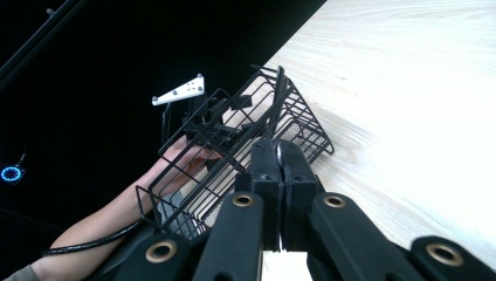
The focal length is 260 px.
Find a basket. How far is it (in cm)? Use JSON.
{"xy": [266, 112], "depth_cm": 25.7}
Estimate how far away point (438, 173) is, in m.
0.254
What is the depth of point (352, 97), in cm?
37.8
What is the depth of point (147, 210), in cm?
42.8
